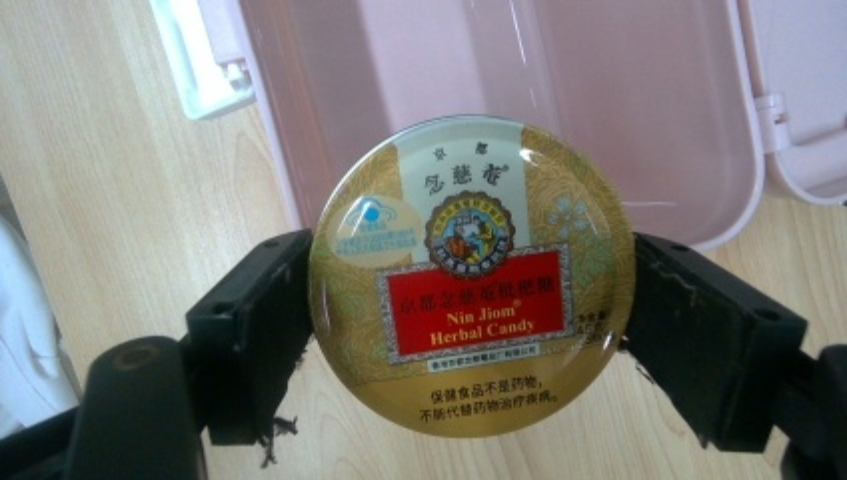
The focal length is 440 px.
the round gold candy tin located at [472, 263] grasp width = 2.5in.
